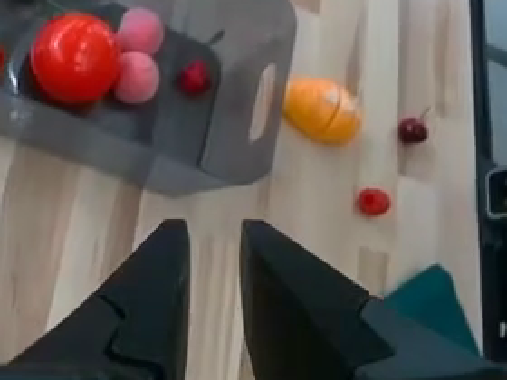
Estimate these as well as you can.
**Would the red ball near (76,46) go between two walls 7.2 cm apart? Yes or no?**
yes

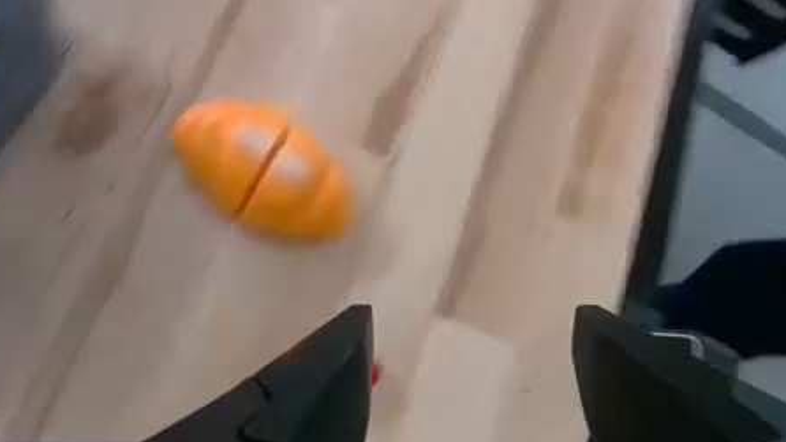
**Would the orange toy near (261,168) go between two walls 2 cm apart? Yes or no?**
no

